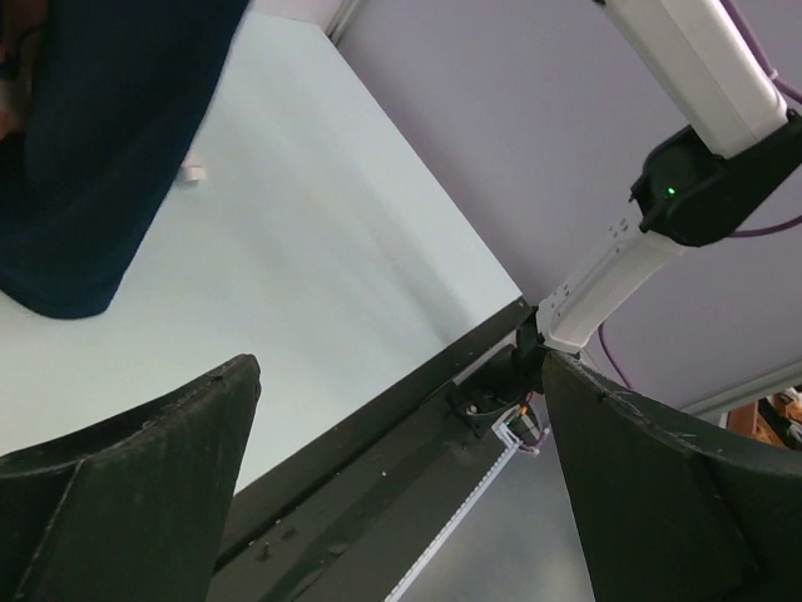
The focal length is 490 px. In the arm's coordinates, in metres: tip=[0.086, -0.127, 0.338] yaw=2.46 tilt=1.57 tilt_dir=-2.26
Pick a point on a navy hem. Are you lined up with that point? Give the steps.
Navy hem: at (88, 151)
Spot straight below the gripper: (143, 564)
Gap right in the image ≈ -0.135 m
Gap up in the image ≈ 0.200 m
Image right, in the arm's axes = (cos(yaw), sin(yaw)) = (cos(2.46), sin(2.46)) = (-0.777, 0.630)
Image up, in the arm's axes = (-sin(yaw), cos(yaw)) = (-0.630, -0.777)
Move = gap right × image right + gap up × image up = -0.135 × (-0.777, 0.630) + 0.200 × (-0.630, -0.777) = (-0.021, -0.240) m
Goal = tip + move = (0.086, -0.127) + (-0.021, -0.240) = (0.065, -0.367) m
Distance to move = √((-0.021)² + (-0.240)²) = 0.241 m
Lined up (within 0.02 m)? 0.241 ≥ 0.02, so no
